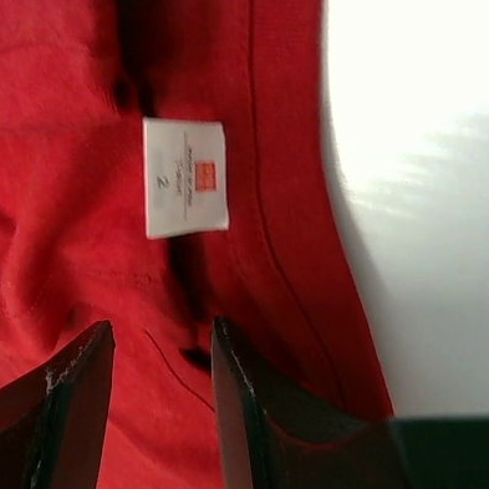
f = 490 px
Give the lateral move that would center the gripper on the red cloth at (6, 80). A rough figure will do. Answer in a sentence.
That's 0.04 meters to the left.
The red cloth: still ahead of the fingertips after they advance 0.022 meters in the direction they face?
yes
